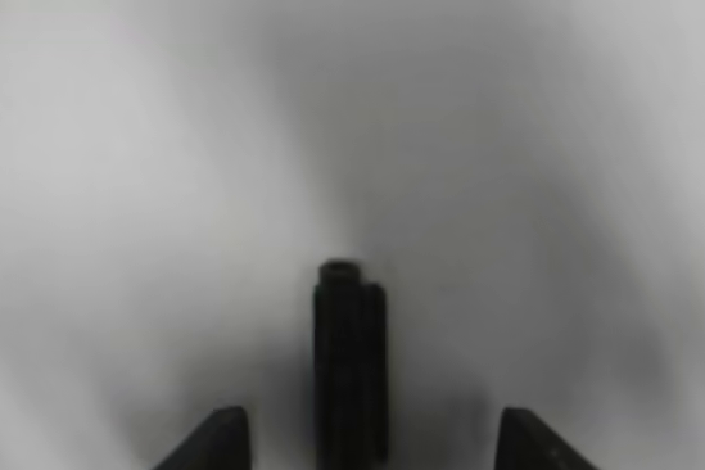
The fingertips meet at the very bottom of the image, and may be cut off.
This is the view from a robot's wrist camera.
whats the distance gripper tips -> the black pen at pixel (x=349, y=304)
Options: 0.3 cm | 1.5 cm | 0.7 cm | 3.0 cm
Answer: 3.0 cm
